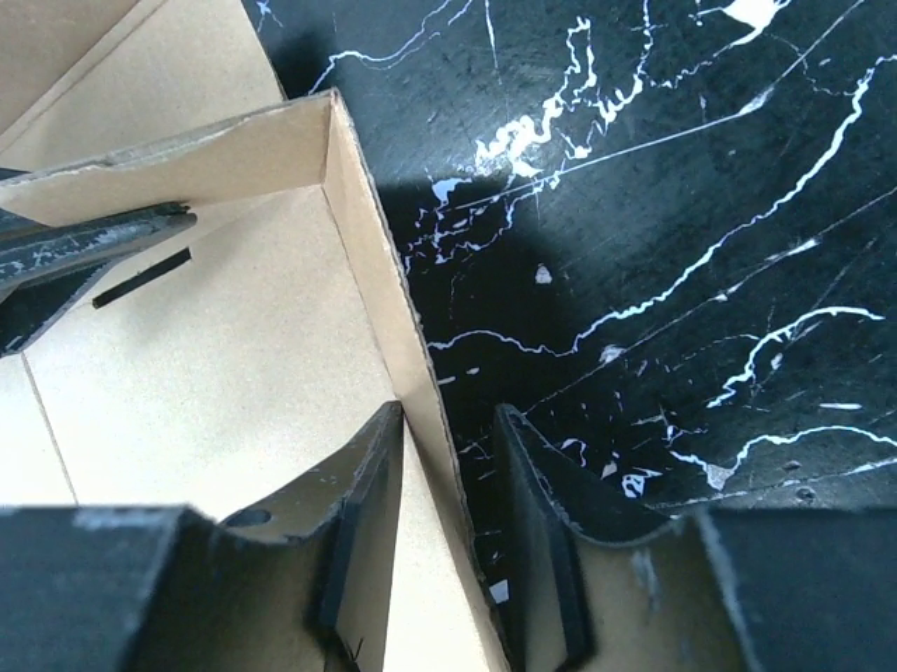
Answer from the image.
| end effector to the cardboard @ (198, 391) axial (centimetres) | 3 |
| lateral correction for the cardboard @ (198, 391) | left |
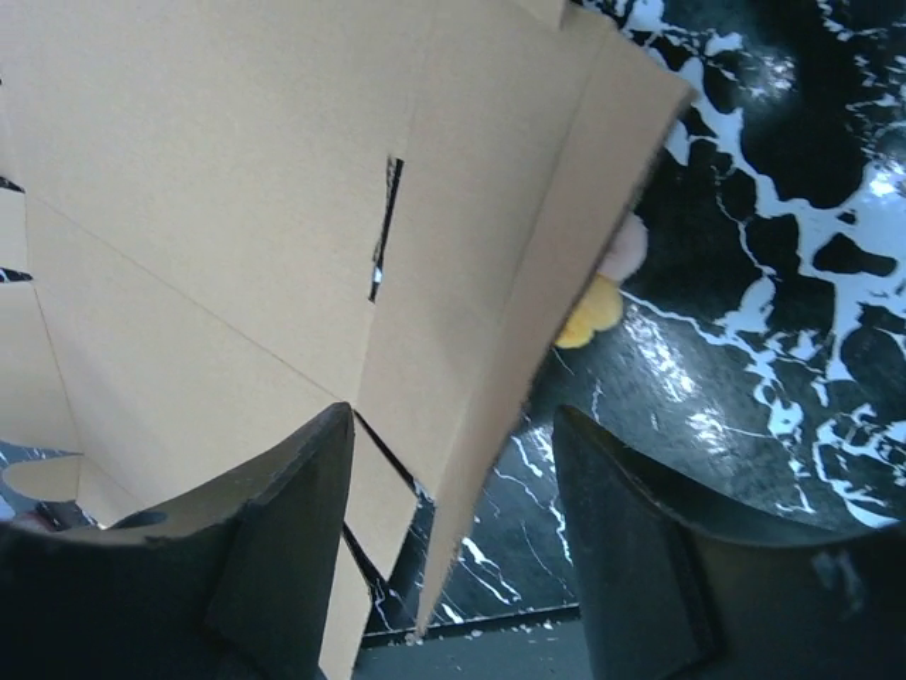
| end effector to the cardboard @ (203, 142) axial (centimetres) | 14 |
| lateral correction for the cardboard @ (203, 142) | left |
